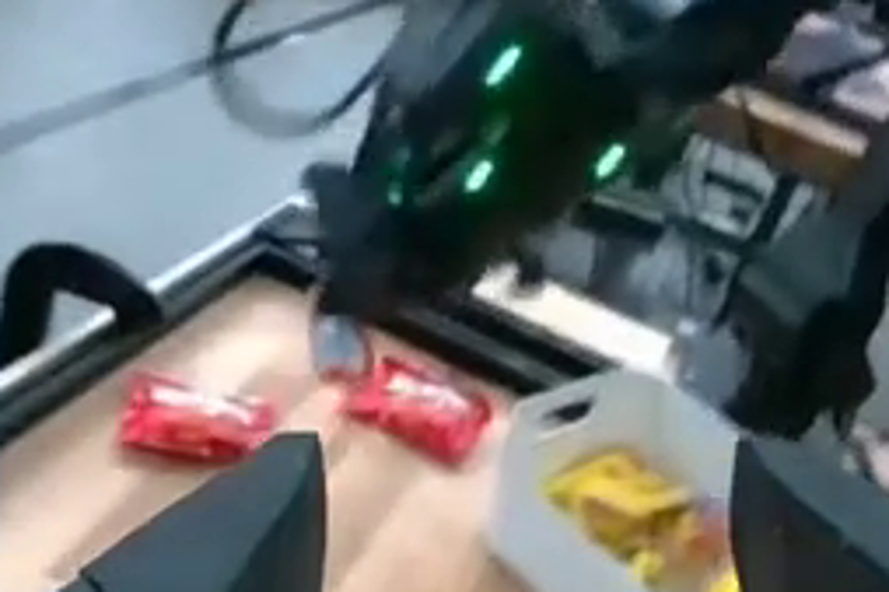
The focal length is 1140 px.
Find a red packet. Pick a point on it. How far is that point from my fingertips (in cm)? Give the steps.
Where the fingertips would meet: at (542, 495), depth ≈ 11.0 cm
Red packet: at (425, 411), depth ≈ 71.0 cm
Ahead = object depth − fingertip depth = 71.0 − 11.0 = 60.0 cm
Right of the fingertips ≈ -1.8 cm
Down from the fingertips ≈ 5.2 cm
Distance = √(ahead² + right² + down²) = √(60.0² + (-1.8)² + 5.2²) = 60.3 cm
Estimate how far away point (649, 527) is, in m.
0.634
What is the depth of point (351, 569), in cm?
58.8
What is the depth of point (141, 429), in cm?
61.9
